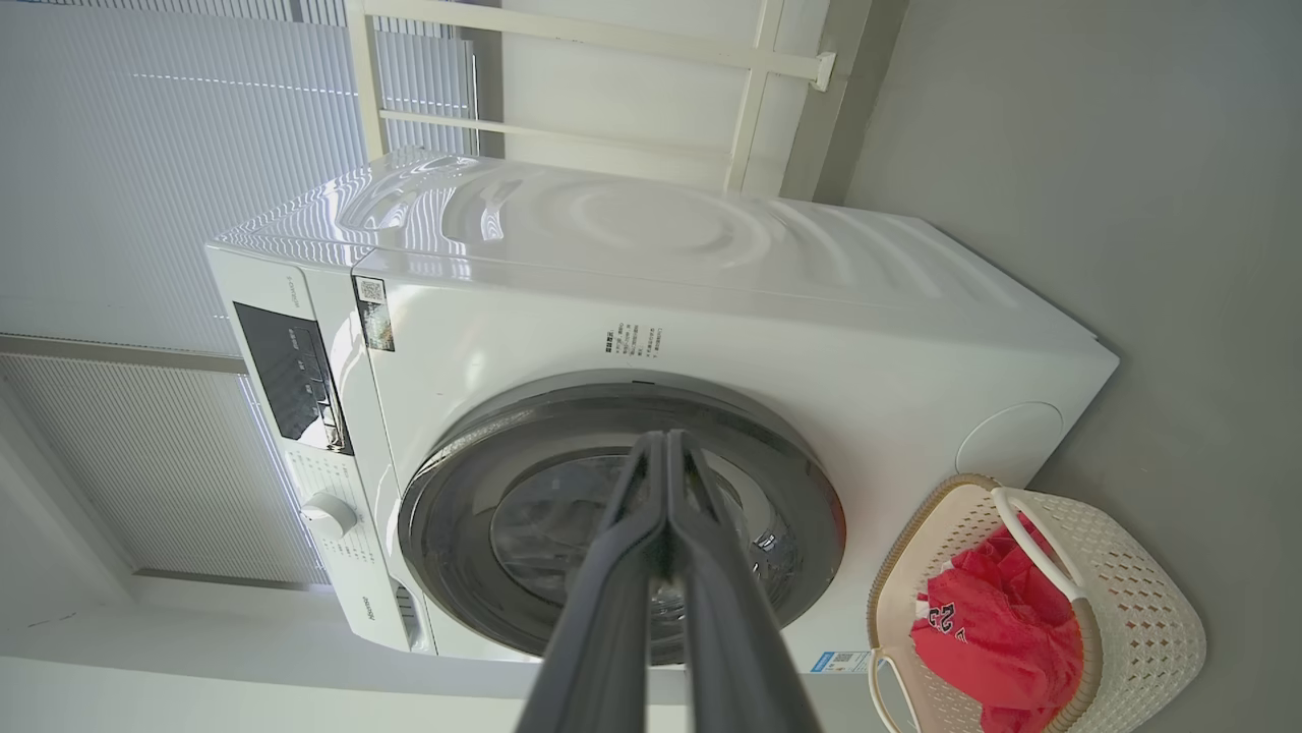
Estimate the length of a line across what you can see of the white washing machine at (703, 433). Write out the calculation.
Physical size ≈ 76.4 cm
Endpoints: (257, 384), (1035, 470)
Size in pixels = √((1035 - 257)² + (470 - 384)²) = 783 px
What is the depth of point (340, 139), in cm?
113.5
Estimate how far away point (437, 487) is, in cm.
45.8
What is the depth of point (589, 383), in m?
0.445
